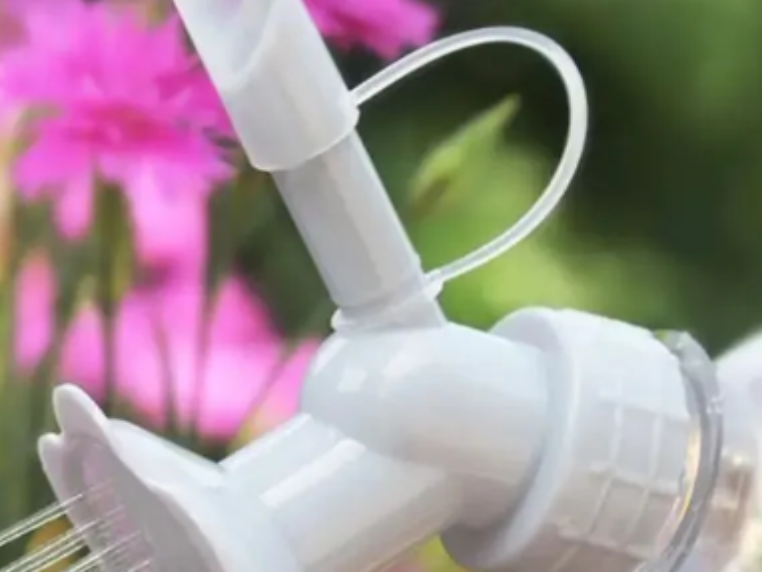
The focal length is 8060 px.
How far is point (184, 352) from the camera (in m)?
1.35
